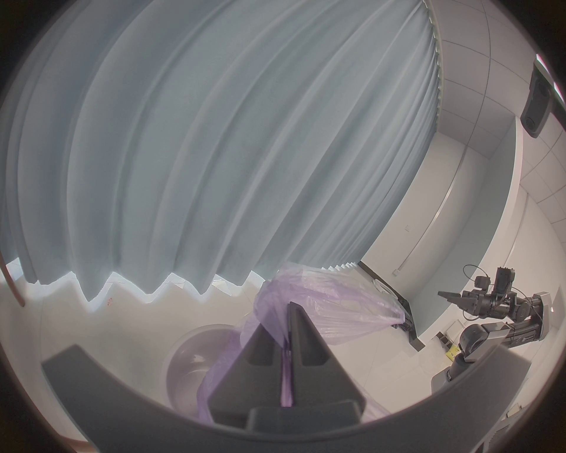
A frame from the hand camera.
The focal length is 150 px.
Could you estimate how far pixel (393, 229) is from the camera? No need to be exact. 1978 mm
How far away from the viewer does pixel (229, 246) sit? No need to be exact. 572 mm
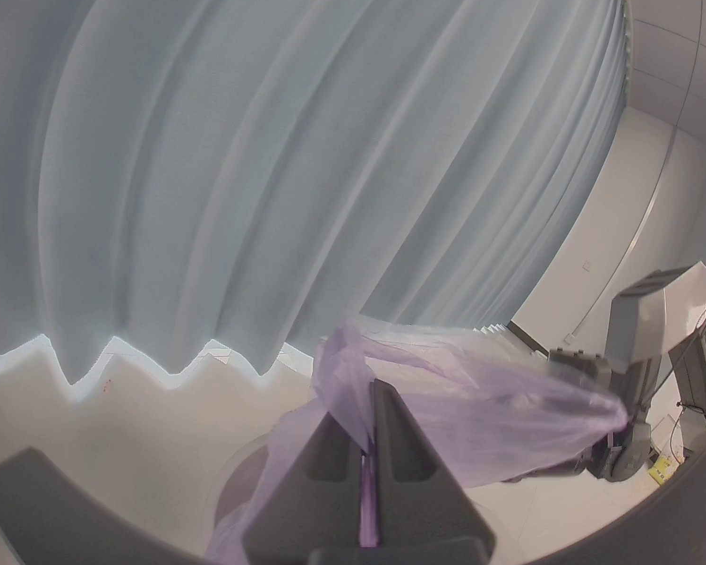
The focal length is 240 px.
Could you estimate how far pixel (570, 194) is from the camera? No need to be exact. 1153 mm
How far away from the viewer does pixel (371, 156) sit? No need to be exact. 346 mm
